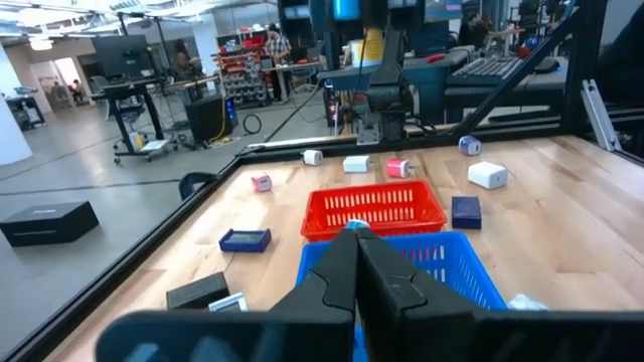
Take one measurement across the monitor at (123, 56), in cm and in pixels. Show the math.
True span: about 38.4 cm
Edges: (122, 36), (124, 75)
Apparent span = sqrt((124 - 122)^2 + (75 - 36)^2) = 39 px
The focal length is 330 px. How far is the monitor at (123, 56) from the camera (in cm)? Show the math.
Distance from the camera = focal length * true span / apparent span = 330 * 38.4 / 39 = 324.9 cm
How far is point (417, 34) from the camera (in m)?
1.16
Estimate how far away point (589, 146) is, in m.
0.60
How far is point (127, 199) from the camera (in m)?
2.90
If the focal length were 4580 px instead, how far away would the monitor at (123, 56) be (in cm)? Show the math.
Distance from the camera = focal length * true span / apparent span = 4580 * 38.4 / 39 = 4509.5 cm
